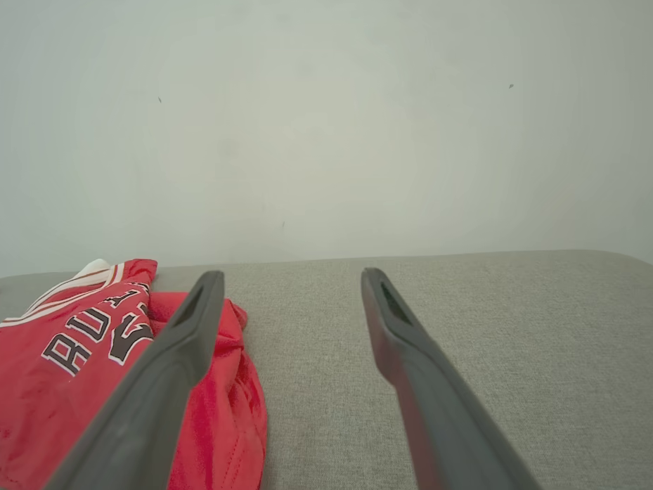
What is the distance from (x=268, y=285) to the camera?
0.417 m

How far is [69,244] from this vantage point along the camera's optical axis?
0.711m

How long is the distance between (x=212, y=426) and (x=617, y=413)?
10.07 inches

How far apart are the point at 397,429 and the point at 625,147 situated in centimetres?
60.1

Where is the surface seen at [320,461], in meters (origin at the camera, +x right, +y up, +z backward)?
(-0.004, -0.136, -0.204)

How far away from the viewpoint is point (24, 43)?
586mm

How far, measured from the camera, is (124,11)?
558mm

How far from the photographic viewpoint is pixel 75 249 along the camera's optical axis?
2.345 ft

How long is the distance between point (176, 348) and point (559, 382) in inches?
10.80

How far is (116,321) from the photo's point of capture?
0.894 feet

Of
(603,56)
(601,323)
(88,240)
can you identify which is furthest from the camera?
(88,240)

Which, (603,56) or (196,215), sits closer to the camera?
(603,56)

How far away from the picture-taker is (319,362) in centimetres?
27.9

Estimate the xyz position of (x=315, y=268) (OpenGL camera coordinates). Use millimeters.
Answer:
(-14, -31, -453)

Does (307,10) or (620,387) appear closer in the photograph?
(620,387)

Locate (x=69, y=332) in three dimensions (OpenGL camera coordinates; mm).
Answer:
(-226, -76, -282)

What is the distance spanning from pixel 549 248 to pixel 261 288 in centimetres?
51.6

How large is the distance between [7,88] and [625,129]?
1.067m

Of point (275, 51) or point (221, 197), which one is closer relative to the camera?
point (275, 51)

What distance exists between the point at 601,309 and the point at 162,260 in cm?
70.9

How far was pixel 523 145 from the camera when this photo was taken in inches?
22.51

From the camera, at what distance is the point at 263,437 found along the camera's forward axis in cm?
20.6

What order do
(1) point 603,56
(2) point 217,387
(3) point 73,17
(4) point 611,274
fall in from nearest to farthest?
(2) point 217,387 → (4) point 611,274 → (1) point 603,56 → (3) point 73,17
